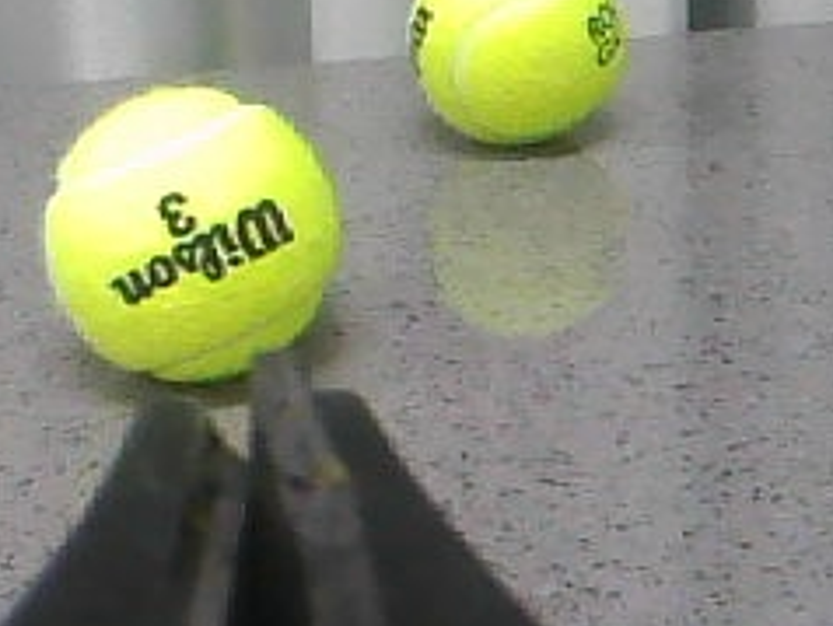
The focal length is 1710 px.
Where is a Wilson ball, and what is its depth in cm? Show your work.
Position in the image: (194, 232)
Edge pixels: (54, 190), (330, 281)
Size in the image = sqrt((330 - 54)**2 + (281 - 190)**2) = 291 px
Real size ~ 6.6 cm
Depth = focal length * real size / size in the image = 1710 * 6.6 / 291 = 38.8 cm
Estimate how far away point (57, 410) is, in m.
0.394
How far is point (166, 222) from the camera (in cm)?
37.1
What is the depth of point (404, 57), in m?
0.677
